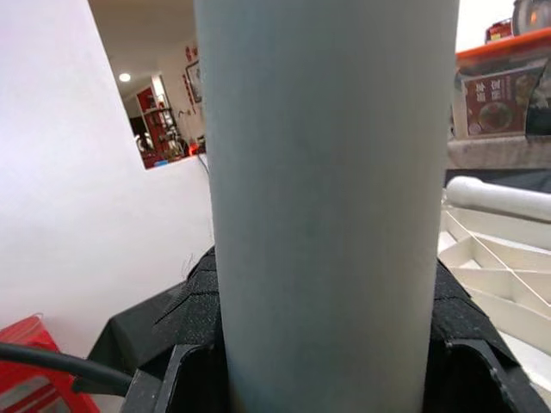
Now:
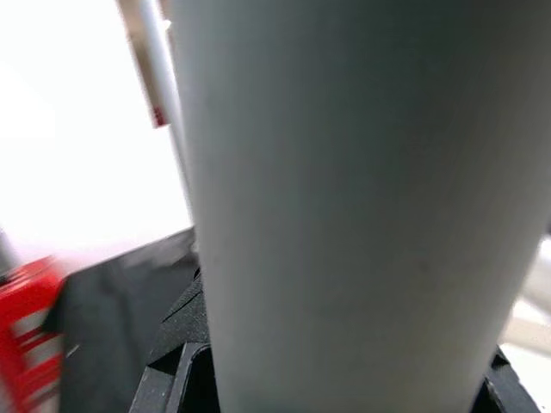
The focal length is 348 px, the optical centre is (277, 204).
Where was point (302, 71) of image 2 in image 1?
out of view
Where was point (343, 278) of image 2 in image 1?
out of view
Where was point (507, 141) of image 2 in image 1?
out of view
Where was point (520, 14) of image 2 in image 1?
out of view
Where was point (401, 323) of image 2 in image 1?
out of view
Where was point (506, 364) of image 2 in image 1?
on the gripper
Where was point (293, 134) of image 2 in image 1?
out of view
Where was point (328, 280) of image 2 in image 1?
out of view
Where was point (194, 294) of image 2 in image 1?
on the gripper
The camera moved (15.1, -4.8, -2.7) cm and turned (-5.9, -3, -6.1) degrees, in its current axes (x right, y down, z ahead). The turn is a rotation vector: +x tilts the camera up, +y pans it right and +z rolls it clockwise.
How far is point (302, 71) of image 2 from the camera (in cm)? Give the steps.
In image 1: out of view, so can't triangulate
Estimated depth ~ 4.2 cm
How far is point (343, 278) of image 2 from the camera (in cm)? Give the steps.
In image 1: out of view, so can't triangulate
Estimated depth ~ 4.9 cm
